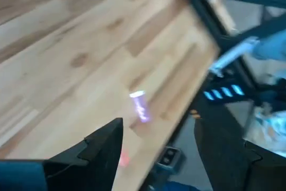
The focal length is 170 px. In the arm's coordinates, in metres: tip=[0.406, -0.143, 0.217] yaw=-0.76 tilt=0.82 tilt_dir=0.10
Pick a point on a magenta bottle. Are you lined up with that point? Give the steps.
Magenta bottle: pixel (141, 106)
Spot straight below the gripper: (76, 134)
Offset right in the image ≈ 0.127 m
Offset up in the image ≈ 0.060 m
Image right, in the arm's axes = (cos(yaw), sin(yaw)) = (cos(-0.76), sin(-0.76)) = (0.725, -0.689)
Image up, in the arm's axes = (-sin(yaw), cos(yaw)) = (0.689, 0.725)
Move = offset right × image right + offset up × image up = 0.127 × (0.725, -0.689) + 0.060 × (0.689, 0.725) = (0.133, -0.044) m
New position = tip + move = (0.406, -0.143) + (0.133, -0.044) = (0.539, -0.187) m
Distance to move = √(0.133² + (-0.044)²) = 0.140 m
Lined up (within 0.02 m)? 0.140 ≥ 0.02, so no
